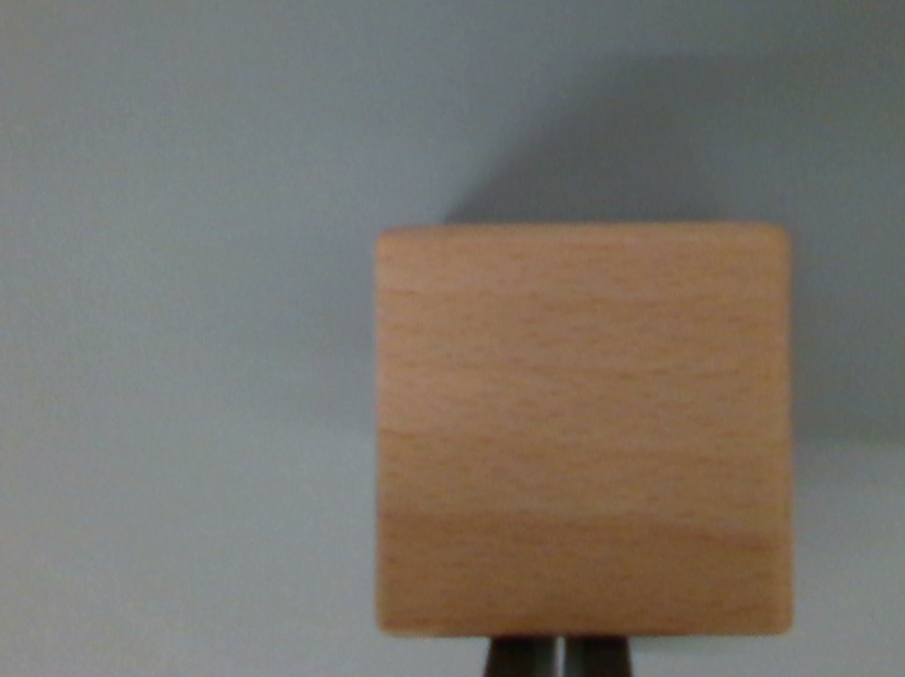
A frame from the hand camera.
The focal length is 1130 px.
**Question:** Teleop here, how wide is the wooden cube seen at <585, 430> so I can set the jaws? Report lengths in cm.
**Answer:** 4.2 centimetres.

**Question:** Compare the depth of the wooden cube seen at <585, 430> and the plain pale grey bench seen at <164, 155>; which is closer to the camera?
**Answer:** The wooden cube.

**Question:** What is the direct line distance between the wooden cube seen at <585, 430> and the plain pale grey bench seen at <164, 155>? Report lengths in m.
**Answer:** 0.078 metres.

